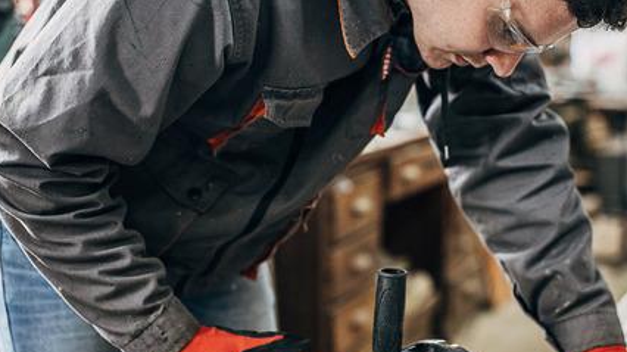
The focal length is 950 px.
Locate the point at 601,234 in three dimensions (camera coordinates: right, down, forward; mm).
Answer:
(1554, 319, 5041)

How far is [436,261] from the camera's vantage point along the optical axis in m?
3.42

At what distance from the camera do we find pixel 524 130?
1.28 metres

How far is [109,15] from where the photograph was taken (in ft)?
2.99

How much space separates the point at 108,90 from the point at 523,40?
431 mm

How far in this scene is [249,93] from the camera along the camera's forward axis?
1.07 metres

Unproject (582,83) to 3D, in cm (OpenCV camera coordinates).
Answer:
(137, -47, 476)

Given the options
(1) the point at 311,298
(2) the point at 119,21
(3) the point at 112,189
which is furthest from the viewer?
(1) the point at 311,298

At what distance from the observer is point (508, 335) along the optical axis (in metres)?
3.46

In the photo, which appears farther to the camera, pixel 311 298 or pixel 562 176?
pixel 311 298

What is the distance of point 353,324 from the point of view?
2637 millimetres

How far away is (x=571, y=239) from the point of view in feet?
4.09

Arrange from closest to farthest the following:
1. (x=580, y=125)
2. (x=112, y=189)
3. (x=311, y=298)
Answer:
(x=112, y=189)
(x=311, y=298)
(x=580, y=125)

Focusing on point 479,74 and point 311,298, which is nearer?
point 479,74

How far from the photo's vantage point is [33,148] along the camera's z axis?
94 centimetres

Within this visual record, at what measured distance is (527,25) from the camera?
988 millimetres

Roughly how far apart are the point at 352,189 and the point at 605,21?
5.23ft

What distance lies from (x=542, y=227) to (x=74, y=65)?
0.65 metres

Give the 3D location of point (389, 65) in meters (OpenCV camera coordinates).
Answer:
(0.09, -0.13, 1.16)

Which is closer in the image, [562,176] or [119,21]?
[119,21]

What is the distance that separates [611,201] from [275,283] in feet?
8.17

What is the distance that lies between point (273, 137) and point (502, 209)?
344mm

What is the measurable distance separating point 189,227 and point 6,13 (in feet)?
2.92
